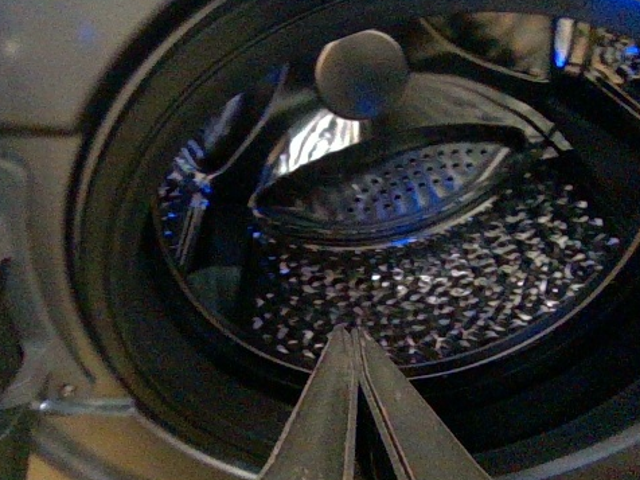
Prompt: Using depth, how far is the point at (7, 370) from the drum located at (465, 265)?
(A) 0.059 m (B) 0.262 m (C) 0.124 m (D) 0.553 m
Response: D

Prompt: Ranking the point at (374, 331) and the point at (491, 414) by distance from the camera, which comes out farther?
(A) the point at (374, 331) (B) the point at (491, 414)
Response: A

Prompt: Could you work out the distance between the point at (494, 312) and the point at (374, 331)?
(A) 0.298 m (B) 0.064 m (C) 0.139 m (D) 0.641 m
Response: C

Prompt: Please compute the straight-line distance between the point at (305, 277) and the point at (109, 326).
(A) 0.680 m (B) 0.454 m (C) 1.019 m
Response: B

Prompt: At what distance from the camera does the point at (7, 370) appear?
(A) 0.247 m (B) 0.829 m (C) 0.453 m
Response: A

